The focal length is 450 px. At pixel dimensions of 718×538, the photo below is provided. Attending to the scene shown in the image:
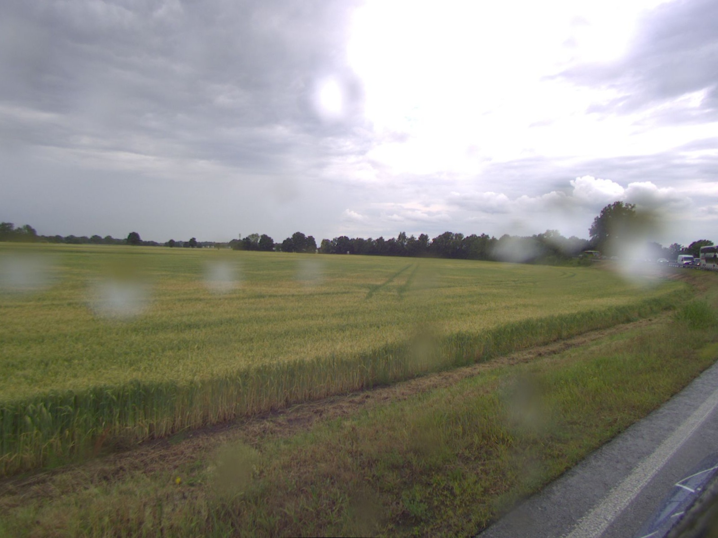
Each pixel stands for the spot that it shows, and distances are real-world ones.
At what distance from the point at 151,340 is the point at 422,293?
18269mm

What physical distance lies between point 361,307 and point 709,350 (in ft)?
34.1

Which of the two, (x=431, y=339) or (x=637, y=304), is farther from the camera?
(x=637, y=304)

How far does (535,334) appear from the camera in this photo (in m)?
12.8

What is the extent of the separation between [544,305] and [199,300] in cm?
1438

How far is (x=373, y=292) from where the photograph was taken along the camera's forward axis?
25.4m

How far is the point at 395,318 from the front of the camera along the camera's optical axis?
13748mm

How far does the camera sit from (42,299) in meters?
15.9

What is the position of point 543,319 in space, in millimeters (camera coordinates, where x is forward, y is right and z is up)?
(13566, 5429, -1436)

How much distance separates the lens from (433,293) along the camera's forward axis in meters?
25.2

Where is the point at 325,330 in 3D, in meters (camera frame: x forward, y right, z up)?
(10.83, -0.82, -1.44)

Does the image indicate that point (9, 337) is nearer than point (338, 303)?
Yes

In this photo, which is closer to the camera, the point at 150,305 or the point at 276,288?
the point at 150,305

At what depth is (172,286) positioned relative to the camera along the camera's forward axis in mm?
24839

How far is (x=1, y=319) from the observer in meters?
11.0

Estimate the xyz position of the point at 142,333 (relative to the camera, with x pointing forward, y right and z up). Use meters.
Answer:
(9.77, -4.89, -1.41)

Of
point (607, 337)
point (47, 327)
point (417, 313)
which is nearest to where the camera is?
point (47, 327)

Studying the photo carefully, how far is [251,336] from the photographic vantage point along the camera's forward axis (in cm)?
982

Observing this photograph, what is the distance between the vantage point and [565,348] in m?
11.7

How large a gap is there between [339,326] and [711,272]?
6875 cm

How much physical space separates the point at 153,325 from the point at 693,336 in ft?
40.0

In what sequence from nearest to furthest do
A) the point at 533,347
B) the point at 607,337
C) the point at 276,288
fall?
the point at 533,347 → the point at 607,337 → the point at 276,288

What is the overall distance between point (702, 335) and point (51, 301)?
1885 cm
